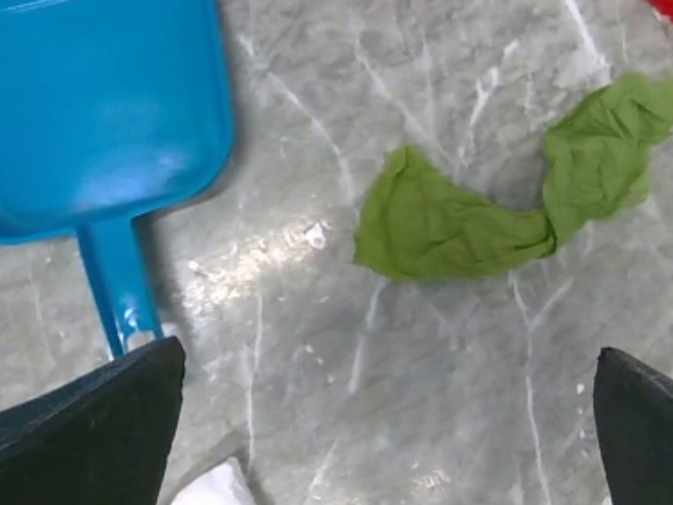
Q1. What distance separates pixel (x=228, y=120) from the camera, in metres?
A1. Roughly 0.287 metres from the viewpoint.

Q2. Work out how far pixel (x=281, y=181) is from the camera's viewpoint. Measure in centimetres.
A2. 30.8 centimetres, roughly.

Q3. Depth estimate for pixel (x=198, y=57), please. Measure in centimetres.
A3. 30.6 centimetres from the camera.

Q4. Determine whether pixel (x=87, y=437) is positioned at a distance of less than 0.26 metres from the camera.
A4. yes

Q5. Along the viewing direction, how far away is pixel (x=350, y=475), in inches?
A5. Maybe 12.1 inches.

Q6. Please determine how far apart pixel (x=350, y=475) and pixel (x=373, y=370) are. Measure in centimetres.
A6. About 4.7 centimetres apart.

